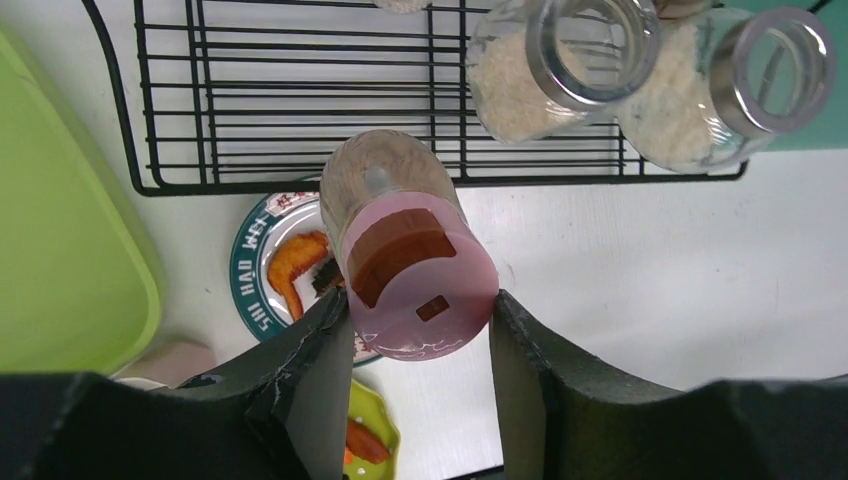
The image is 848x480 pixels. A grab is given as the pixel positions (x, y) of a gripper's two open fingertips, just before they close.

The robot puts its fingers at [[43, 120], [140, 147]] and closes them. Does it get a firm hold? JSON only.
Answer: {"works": false, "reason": "finger_hits_object"}

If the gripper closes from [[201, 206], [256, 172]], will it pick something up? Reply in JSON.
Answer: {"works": false, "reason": "finger_hits_object"}

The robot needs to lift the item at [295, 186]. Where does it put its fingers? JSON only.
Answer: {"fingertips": [[220, 220], [238, 159]]}

